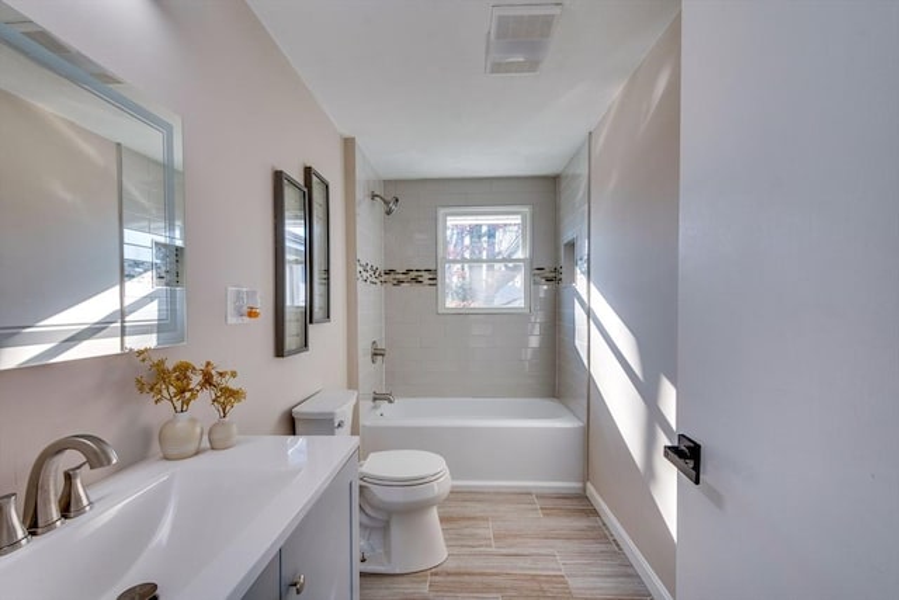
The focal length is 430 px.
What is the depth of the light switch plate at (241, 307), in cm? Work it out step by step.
Opposite edges: (243, 287), (243, 323)
Physical size ≈ 12.7 cm
Apparent size = 323 - 287 = 36 px
Depth = focal length · physical size / apparent size = 430 · 12.7 / 36 = 151.7 cm
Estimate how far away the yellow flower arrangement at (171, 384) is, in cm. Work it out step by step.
Opposite edges: (134, 380), (200, 380)
Physical size ≈ 17.2 cm
Apparent size = 200 - 134 = 66 px
Depth = focal length · physical size / apparent size = 430 · 17.2 / 66 = 112.1 cm
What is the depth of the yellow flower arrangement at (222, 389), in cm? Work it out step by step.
Opposite edges: (205, 361), (234, 409)
Physical size ≈ 16.6 cm
Apparent size = √((234 - 205)² + (409 - 361)²) = 56 px
Depth = focal length · physical size / apparent size = 430 · 16.6 / 56 = 127.5 cm
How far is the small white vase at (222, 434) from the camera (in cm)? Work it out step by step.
Opposite edges: (222, 417), (222, 450)
Physical size ≈ 9.2 cm
Apparent size = 450 - 417 = 33 px
Depth = focal length · physical size / apparent size = 430 · 9.2 / 33 = 119.9 cm
